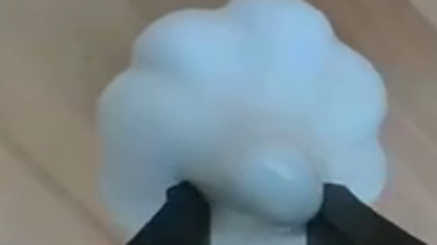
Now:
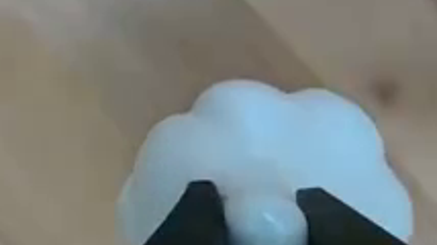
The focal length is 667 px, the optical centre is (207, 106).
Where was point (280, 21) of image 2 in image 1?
out of view
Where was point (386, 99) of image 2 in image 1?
out of view
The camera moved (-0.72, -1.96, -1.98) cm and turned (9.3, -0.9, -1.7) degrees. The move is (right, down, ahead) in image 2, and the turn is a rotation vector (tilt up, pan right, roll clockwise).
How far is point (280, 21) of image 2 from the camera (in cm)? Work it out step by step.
Match in image 1: out of view, so can't triangulate
Depth by eye ≈ 16.1 cm
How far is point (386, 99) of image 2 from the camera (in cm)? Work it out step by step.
Match in image 1: out of view, so can't triangulate
Depth by eye ≈ 16.3 cm
